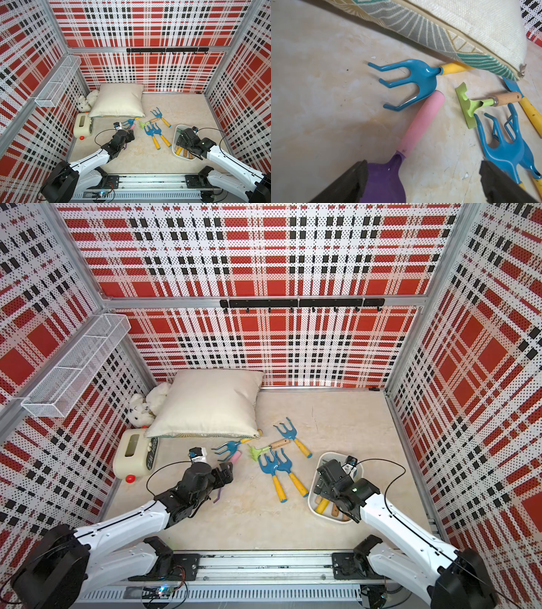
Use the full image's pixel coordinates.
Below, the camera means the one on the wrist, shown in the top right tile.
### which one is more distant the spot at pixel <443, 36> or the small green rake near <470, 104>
small green rake near <470, 104>

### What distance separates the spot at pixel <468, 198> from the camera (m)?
0.171

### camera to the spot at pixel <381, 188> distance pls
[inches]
5.4

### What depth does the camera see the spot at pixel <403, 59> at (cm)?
22.0

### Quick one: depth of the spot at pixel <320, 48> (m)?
0.187

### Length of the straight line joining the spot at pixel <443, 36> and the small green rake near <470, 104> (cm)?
12.1

